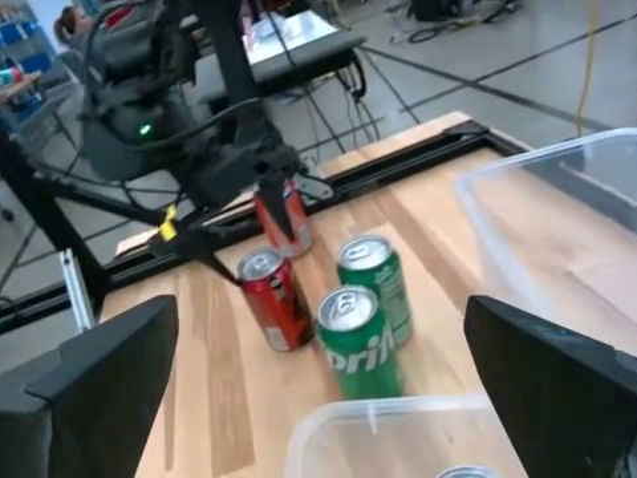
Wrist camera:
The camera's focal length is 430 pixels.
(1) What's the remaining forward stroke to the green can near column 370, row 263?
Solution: 29.1 cm
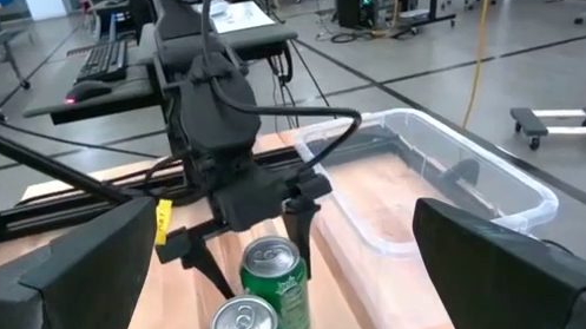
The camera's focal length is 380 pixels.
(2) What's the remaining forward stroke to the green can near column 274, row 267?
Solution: 19.9 cm
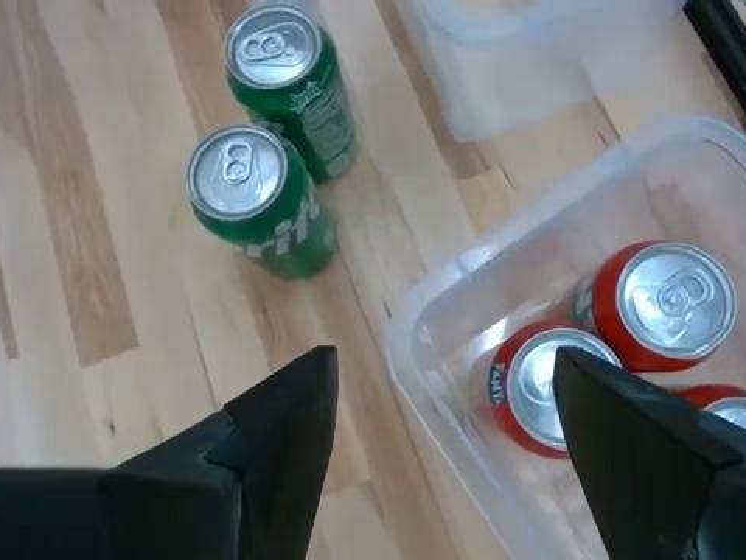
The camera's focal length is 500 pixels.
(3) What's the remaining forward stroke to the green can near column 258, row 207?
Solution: 15.8 cm
